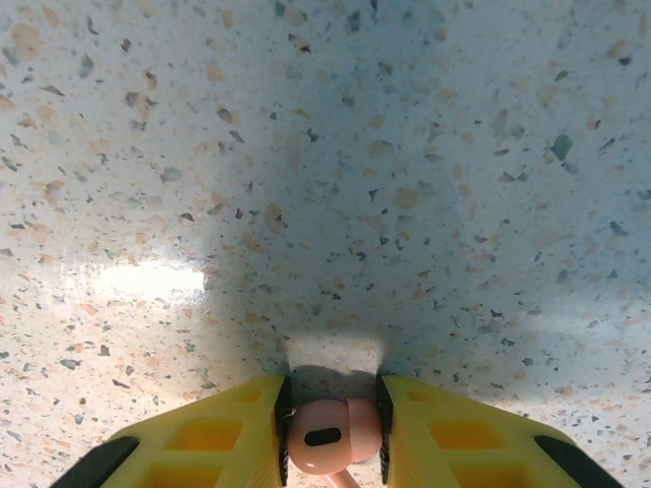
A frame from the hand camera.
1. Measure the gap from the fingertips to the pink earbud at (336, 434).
Approximately 0.010 meters.
